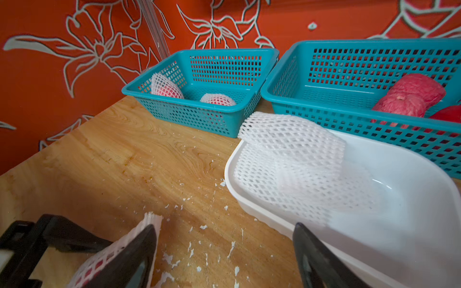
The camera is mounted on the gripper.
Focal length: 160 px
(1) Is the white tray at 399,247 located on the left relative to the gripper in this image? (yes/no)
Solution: no
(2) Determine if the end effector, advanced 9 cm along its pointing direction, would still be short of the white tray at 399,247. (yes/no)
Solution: no
